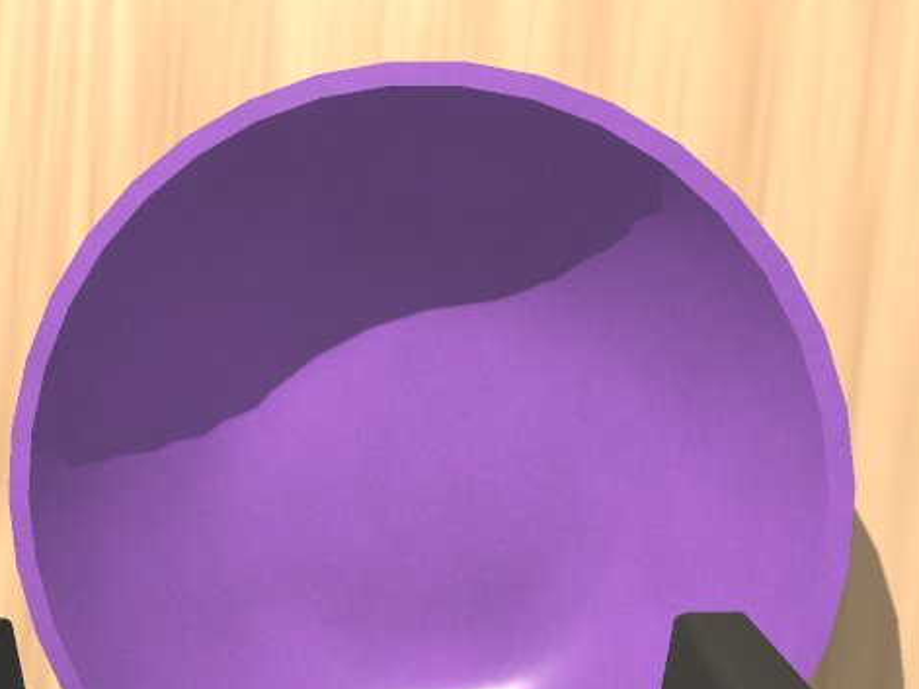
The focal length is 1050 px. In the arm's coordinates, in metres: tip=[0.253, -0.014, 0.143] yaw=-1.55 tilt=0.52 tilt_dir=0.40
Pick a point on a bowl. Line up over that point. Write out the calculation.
Bowl: pixel (422, 479)
Spot straight below the gripper: (420, 576)
Error right in the image ≈ 0.000 m
Error up in the image ≈ 0.015 m
Image right, in the arm's axes = (cos(yaw), sin(yaw)) = (cos(-1.55), sin(-1.55)) = (0.021, -1.000)
Image up, in the arm's axes = (-sin(yaw), cos(yaw)) = (1.000, 0.021)
Move = error right × image right + error up × image up = 0.000 × (0.021, -1.000) + 0.015 × (1.000, 0.021) = (0.015, 0.000) m
New position = tip + move = (0.253, -0.014) + (0.015, 0.000) = (0.268, -0.014) m
Length of the move = √(0.015² + 0.000²) = 0.015 m
Already lined up (within 0.02 m)? 0.015 < 0.02, so yes
